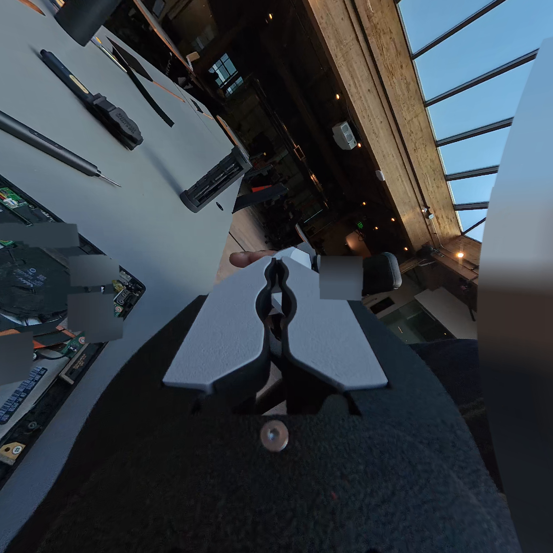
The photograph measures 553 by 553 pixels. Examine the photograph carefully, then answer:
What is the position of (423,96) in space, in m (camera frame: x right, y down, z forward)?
(2.887, -3.550, 4.565)

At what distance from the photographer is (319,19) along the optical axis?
3802 mm

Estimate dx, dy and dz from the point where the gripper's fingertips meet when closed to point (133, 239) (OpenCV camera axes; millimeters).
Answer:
(-203, -42, 188)

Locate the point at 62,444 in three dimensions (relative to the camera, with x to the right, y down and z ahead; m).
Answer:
(-0.143, 0.112, 0.155)

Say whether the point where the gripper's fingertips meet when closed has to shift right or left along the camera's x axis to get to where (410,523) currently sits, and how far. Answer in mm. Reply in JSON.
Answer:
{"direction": "right", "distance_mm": 23}

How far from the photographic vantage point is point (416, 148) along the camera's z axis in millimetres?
4960

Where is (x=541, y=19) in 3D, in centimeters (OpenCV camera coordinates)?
(344.6, -334.8, 302.2)

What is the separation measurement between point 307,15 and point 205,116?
4002 mm

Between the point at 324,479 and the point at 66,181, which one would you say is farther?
the point at 66,181

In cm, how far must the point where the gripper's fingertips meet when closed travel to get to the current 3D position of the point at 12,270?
20.3

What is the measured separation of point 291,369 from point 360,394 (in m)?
0.020

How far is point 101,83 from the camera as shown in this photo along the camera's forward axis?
0.546 m

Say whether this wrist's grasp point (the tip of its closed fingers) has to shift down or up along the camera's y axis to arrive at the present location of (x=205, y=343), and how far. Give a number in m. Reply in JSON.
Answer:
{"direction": "down", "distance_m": 0.032}

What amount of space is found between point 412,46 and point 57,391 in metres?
6.484

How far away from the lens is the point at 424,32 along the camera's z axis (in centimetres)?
399.9

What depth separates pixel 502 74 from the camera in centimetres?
365.1

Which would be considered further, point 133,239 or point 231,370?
point 133,239

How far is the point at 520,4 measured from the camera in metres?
3.062

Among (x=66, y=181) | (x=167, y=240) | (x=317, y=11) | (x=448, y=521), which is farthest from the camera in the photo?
(x=317, y=11)

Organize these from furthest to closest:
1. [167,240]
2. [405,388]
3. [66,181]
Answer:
[167,240]
[66,181]
[405,388]

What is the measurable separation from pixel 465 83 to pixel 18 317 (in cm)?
626.9

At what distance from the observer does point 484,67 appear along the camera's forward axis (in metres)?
3.757

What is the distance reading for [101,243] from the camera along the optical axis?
0.917 ft

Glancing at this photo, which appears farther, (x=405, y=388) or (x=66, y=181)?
(x=66, y=181)

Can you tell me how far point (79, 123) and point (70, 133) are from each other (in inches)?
2.02

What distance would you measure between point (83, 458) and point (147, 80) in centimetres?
138.6

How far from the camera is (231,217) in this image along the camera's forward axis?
0.848m
